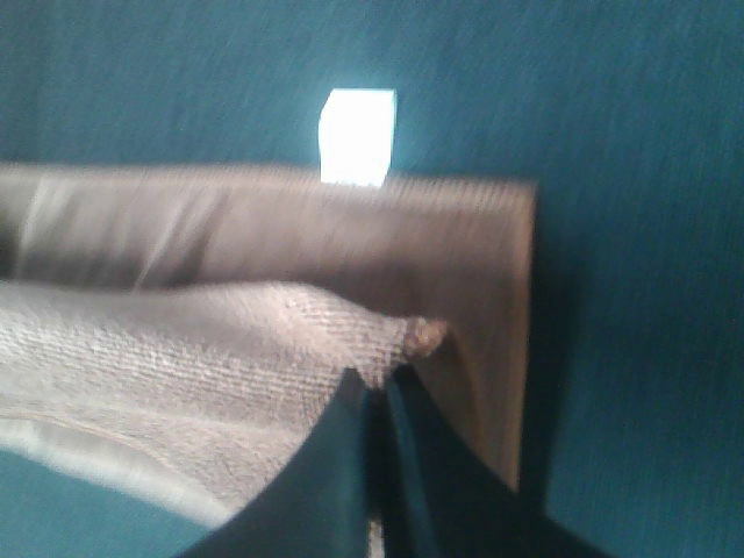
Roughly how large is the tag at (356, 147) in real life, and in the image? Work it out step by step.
Actual size ≈ 3.6 cm
Endpoints: (356, 88), (356, 185)
Size in the image = 185 − 88 = 97 px
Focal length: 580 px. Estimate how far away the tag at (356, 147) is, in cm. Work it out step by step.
Depth = focal length × actual size / size in the image = 580 × 3.6 / 97 = 21.5 cm
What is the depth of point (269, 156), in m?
0.234
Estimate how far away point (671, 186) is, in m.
0.171
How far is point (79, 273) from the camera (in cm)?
28.2
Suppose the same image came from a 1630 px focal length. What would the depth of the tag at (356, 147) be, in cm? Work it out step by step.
Depth = focal length × actual size / size in the image = 1630 × 3.6 / 97 = 60.5 cm
